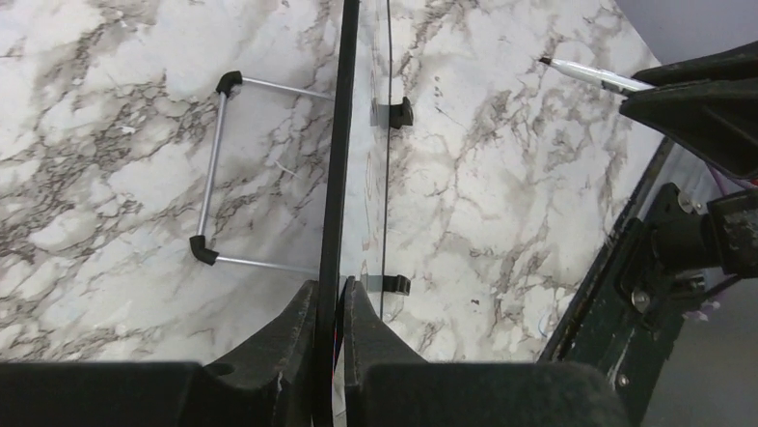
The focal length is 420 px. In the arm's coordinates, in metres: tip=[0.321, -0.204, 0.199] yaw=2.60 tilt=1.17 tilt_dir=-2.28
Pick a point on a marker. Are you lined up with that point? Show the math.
Marker: at (606, 79)
Going straight down, the gripper lands at: (251, 321)
Gap right in the picture ≈ 0.165 m
Gap up in the picture ≈ 0.129 m
Picture right, in the arm's axes = (cos(yaw), sin(yaw)) = (cos(2.60), sin(2.60)) = (-0.857, 0.516)
Picture up, in the arm's axes = (-sin(yaw), cos(yaw)) = (-0.516, -0.857)
Move = gap right * picture right + gap up * picture up = 0.165 * (-0.857, 0.516) + 0.129 * (-0.516, -0.857) = (-0.208, -0.025) m
Goal = tip + move = (0.321, -0.204) + (-0.208, -0.025) = (0.113, -0.229) m
Length of the move = sqrt((-0.208)^2 + (-0.025)^2) = 0.209 m
Lined up (within 0.02 m)? 0.209 >= 0.02, so no
